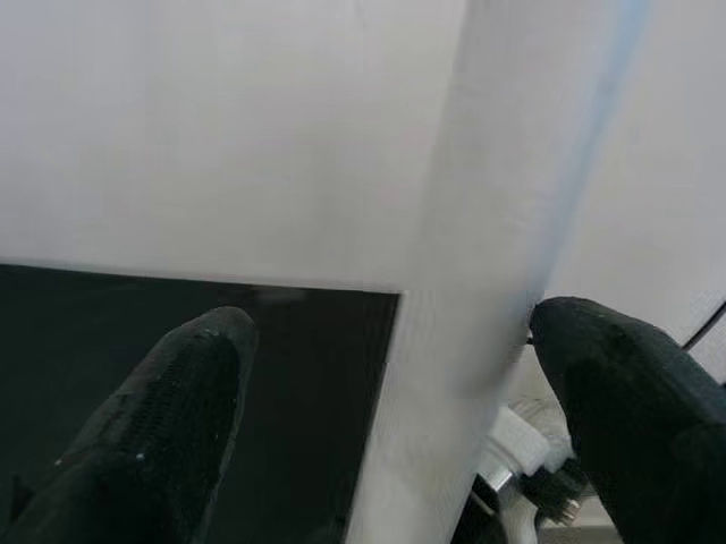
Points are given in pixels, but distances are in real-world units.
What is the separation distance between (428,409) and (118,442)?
64 millimetres

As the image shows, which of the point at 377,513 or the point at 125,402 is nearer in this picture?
the point at 125,402

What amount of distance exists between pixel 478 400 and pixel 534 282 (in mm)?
28

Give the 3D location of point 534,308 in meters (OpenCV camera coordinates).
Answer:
(0.035, 0.008, 0.096)

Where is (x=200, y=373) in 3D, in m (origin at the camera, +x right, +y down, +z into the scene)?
(-0.026, 0.016, 0.072)

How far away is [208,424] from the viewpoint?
0.228 ft

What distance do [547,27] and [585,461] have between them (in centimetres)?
7.0

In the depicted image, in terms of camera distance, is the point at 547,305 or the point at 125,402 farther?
the point at 547,305

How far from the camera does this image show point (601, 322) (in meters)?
0.082

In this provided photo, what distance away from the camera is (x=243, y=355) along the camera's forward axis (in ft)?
0.278

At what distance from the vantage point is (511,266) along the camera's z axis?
0.089 m

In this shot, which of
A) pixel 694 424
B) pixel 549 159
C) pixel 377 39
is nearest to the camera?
pixel 694 424

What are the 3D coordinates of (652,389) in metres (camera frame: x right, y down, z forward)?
(0.041, 0.017, 0.066)

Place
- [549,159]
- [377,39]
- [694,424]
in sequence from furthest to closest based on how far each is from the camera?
1. [377,39]
2. [549,159]
3. [694,424]

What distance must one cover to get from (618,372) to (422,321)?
0.040 m

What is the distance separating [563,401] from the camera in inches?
3.22

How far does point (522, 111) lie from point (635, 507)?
0.066 metres

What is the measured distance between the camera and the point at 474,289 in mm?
92

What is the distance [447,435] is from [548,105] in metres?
0.072

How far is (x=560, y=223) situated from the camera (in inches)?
3.58

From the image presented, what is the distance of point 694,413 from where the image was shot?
0.197 feet

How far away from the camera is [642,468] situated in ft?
0.209

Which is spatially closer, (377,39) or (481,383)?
(481,383)
